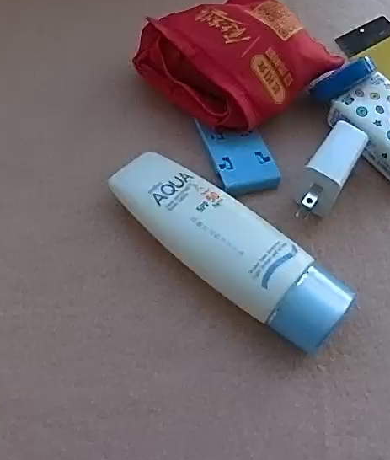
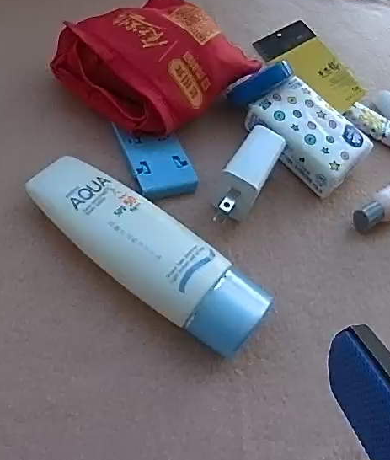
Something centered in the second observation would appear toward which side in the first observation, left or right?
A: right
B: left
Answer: A
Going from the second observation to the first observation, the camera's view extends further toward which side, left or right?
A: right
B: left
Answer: B
